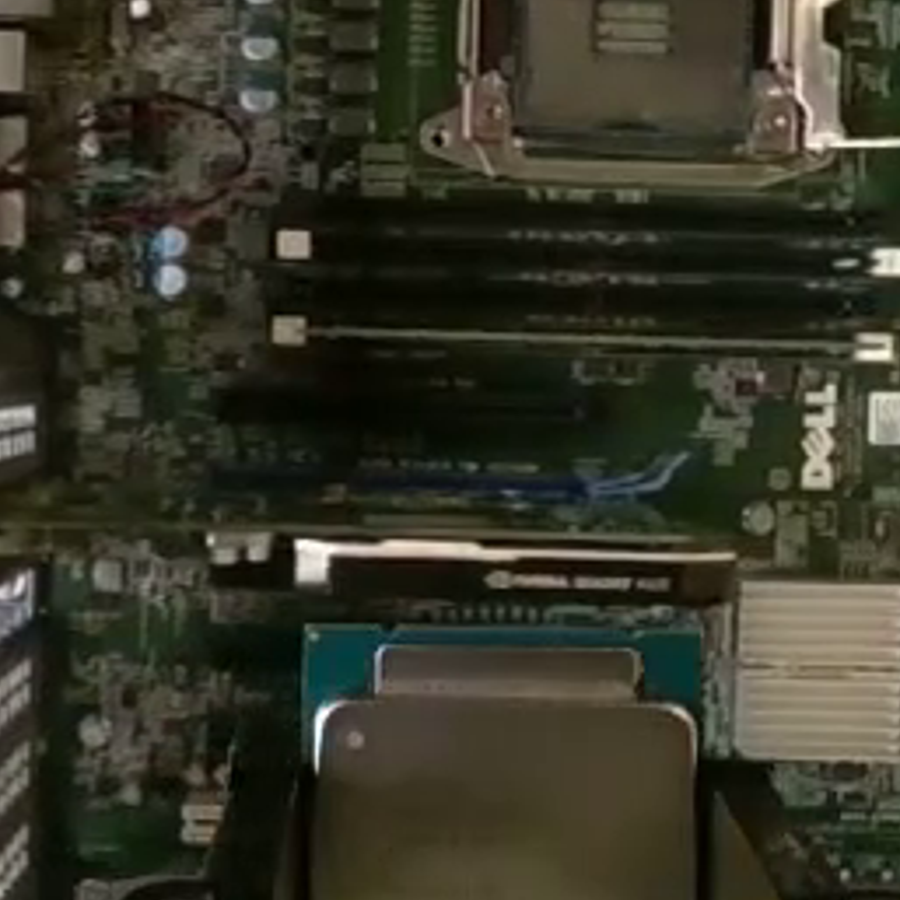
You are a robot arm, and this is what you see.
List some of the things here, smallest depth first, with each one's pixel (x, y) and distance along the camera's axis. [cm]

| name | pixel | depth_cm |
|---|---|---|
| black RAM slot | [337, 253] | 33.6 |
| black RAM slot | [460, 215] | 34.2 |
| black RAM slot | [474, 306] | 34.3 |
| black RAM slot | [649, 288] | 34.5 |

